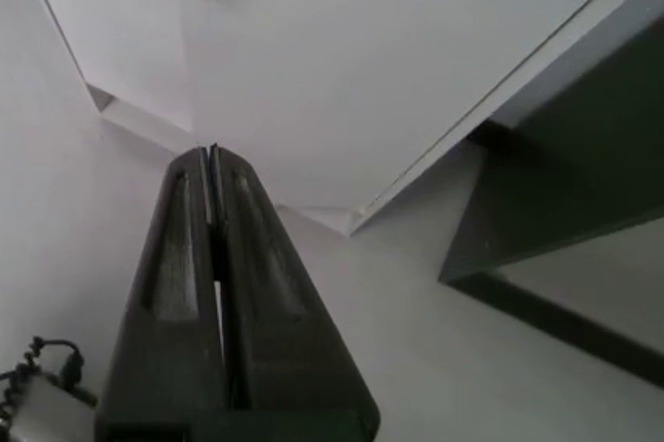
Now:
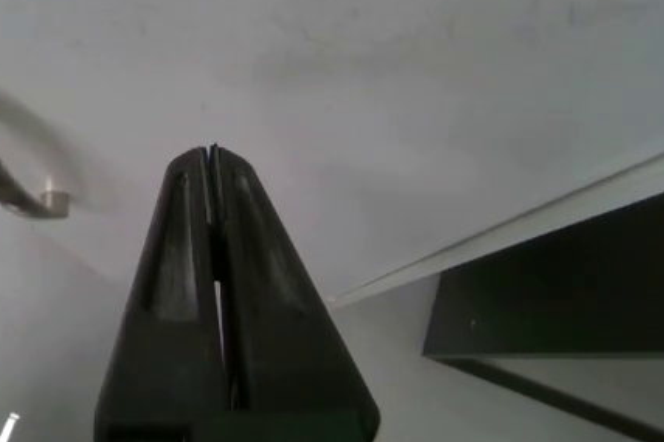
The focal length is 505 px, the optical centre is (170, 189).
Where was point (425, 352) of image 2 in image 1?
[442, 277]
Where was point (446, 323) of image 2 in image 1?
[464, 251]
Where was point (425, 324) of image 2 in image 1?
[445, 256]
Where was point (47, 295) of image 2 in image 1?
[111, 197]
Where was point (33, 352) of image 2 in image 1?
[95, 243]
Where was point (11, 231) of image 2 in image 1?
[85, 141]
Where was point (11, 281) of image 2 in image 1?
[81, 182]
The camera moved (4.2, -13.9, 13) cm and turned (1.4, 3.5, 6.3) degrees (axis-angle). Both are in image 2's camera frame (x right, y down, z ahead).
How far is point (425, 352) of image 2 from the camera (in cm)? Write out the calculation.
In image 1: (442, 277)
Lens distortion: small
With the camera's turn undone = (442, 277) rotated by (-1.4, -3.5, -6.3) degrees = (413, 259)
Parallax in y = 259 - 352 = -93 px
Pixels from centre = 259 - 189 = 70 px
Depth = (focal length · move down - pixels from centre · move ahead) / parallax = (505 · (-13.9) - 70 · 13) / (-93) = (-7019.5 - 910) / (-93) = -7929.5 / (-93) = 85.3 cm
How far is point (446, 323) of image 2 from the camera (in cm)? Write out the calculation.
In image 1: (464, 251)
Lens distortion: small
With the camera's turn undone = (464, 251) rotated by (-1.4, -3.5, -6.3) degrees = (430, 231)
Parallax in y = 231 - 323 = -92 px
Pixels from centre = 231 - 189 = 42 px
Depth = (focal length · move down - pixels from centre · move ahead) / parallax = (505 · (-13.9) - 42 · 13) / (-92) = (-7019.5 - 546) / (-92) = -7565.5 / (-92) = 82.2 cm
